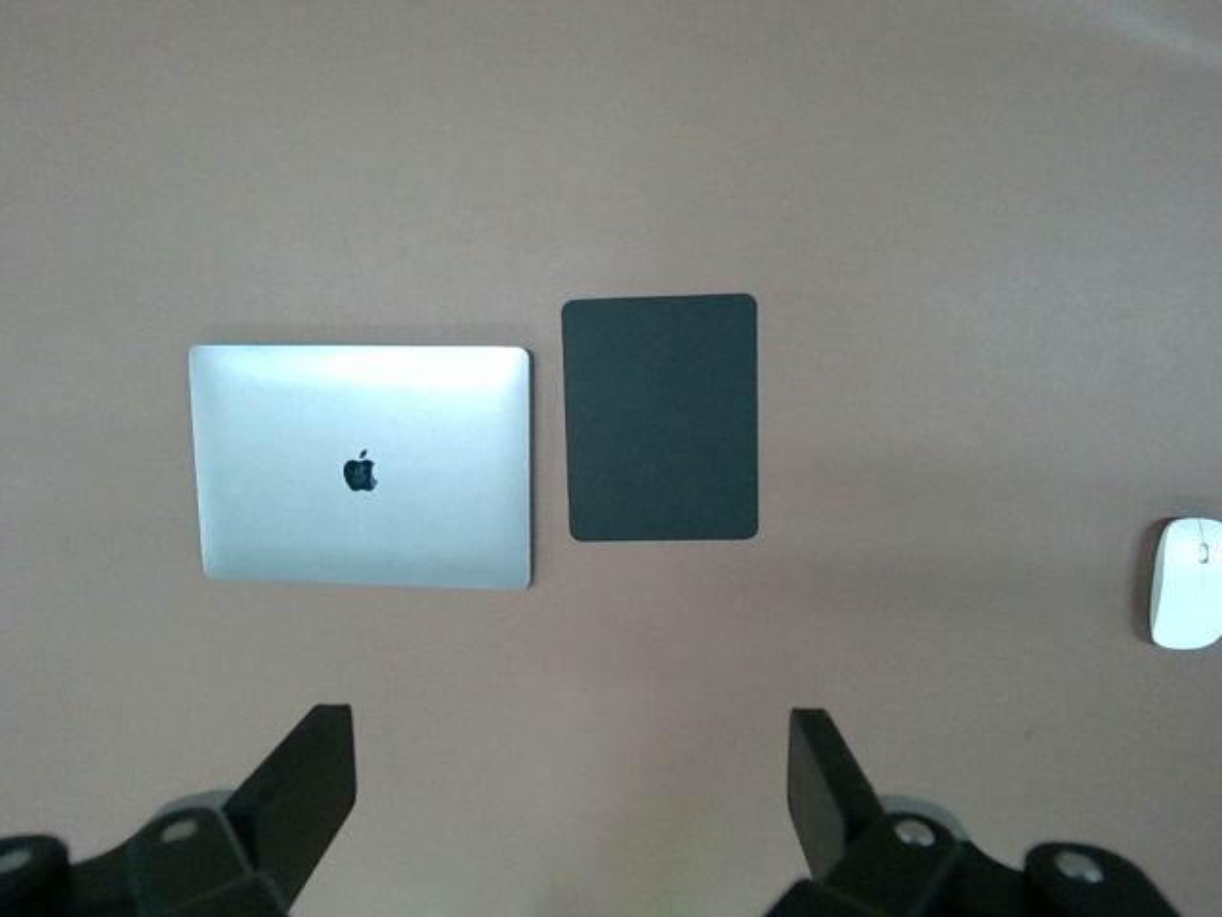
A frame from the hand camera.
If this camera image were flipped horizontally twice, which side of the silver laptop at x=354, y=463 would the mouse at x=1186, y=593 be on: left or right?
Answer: right
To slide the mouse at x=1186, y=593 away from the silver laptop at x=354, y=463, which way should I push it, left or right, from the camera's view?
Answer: right
